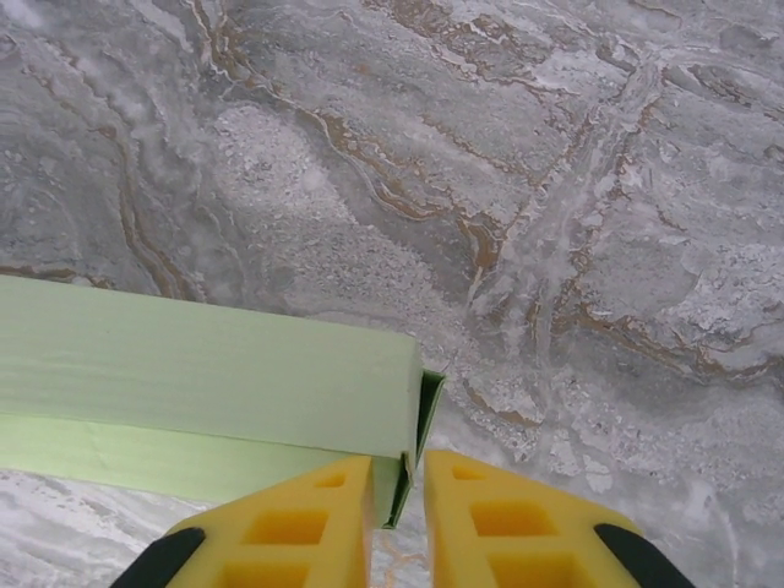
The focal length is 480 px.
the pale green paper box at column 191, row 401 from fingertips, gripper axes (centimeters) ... left: 4.3, up: 1.0, forward: 1.1
